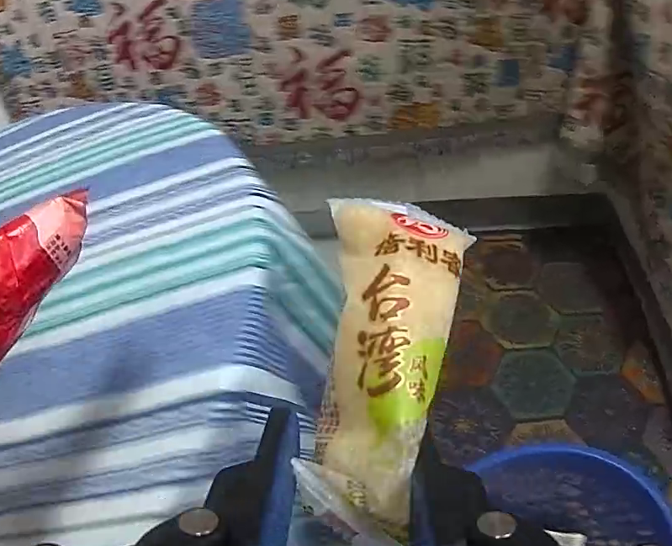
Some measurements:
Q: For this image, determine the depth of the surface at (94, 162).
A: 445 mm
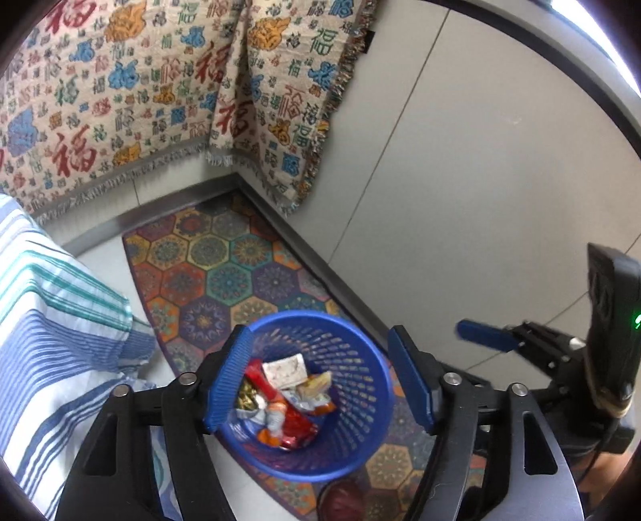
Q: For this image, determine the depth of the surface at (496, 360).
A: 350 mm
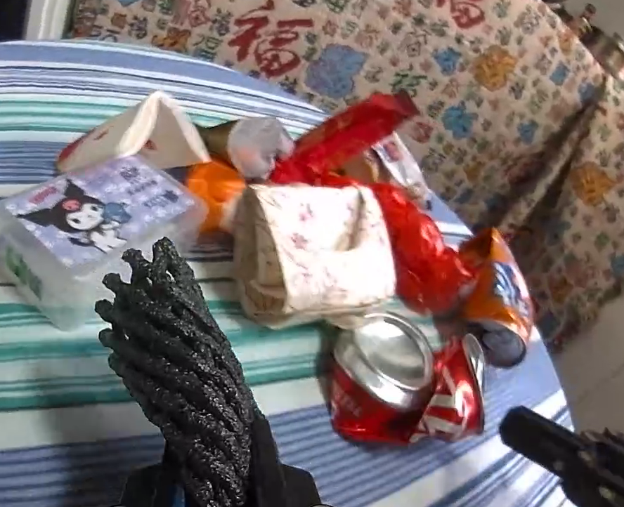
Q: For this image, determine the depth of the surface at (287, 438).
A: 174 mm
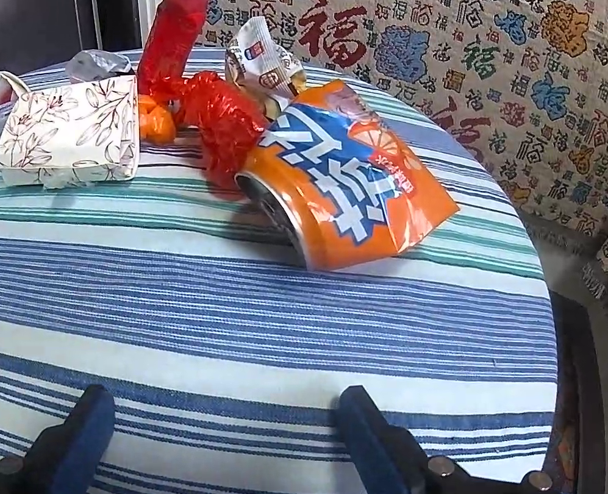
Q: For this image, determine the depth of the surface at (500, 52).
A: 494 mm
